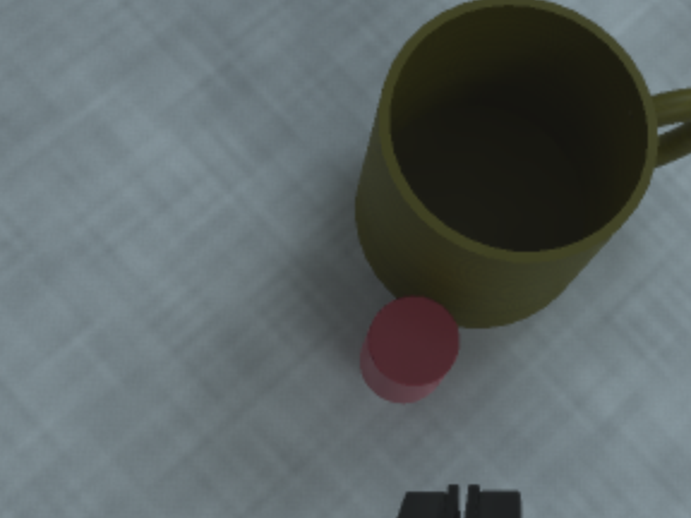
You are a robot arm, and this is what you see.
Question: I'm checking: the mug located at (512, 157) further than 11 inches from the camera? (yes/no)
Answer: Yes.

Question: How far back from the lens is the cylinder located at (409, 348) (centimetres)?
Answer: 41.5 centimetres.

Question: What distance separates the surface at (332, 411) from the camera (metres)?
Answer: 0.442 metres.

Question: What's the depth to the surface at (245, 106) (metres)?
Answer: 0.465 metres.

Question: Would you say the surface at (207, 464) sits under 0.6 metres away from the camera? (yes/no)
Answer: Yes.

